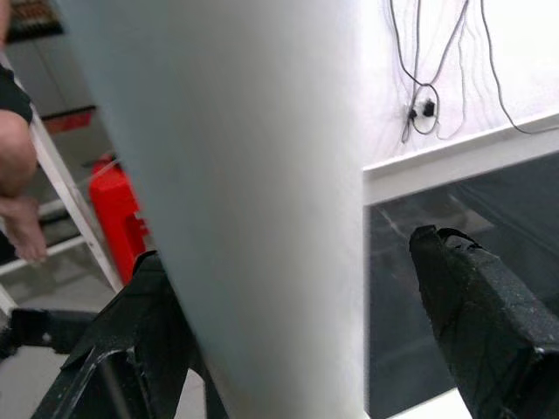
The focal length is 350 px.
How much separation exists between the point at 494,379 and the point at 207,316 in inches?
2.08

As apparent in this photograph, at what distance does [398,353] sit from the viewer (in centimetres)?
22.1

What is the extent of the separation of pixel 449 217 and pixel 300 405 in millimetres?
297

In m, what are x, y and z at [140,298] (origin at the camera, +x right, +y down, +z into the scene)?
(-0.027, 0.018, 0.068)

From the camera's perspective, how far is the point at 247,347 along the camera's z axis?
64mm

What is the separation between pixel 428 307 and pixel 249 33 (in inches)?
2.90

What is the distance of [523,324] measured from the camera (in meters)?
0.06

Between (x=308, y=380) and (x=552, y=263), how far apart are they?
28.2 centimetres

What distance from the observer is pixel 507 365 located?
2.35 inches

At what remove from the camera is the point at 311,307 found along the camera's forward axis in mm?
64

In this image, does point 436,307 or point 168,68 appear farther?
point 436,307

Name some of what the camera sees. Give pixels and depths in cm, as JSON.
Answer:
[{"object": "leg", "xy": [254, 201], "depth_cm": 5.7}]

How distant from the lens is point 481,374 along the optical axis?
2.60 inches

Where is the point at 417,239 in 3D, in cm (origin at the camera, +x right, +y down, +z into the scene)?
(3.6, 0.9, 9.2)

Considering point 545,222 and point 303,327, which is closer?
point 303,327

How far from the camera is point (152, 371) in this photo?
6.5cm

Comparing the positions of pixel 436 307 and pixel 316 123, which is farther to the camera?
pixel 436 307

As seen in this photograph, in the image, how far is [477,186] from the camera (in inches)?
14.16
